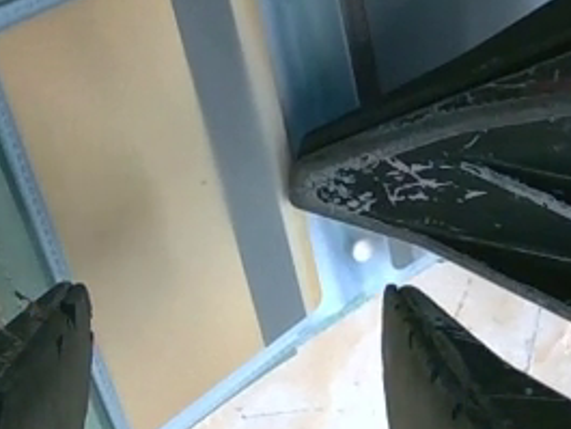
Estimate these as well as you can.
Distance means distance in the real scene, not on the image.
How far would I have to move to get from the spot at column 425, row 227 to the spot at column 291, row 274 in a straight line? 31 millimeters
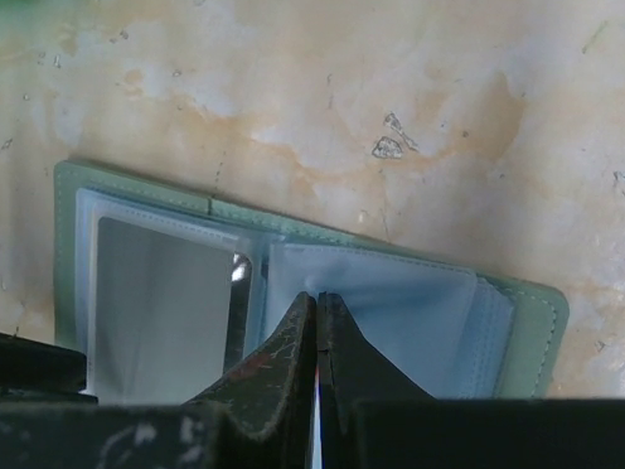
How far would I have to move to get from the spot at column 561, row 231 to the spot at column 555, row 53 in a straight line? 42 millimeters
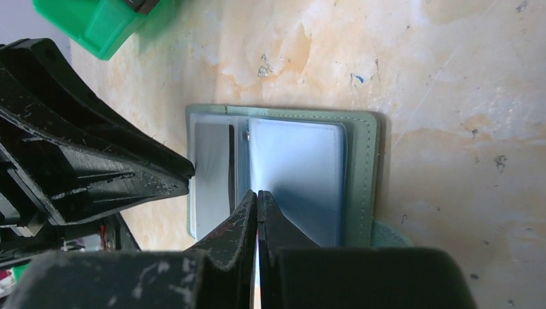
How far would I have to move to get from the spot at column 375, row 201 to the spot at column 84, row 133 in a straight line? 159 millimeters
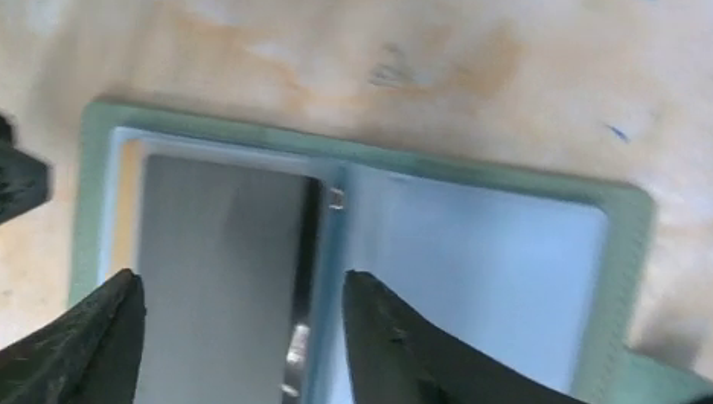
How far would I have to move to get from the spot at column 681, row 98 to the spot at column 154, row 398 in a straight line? 164 millimeters
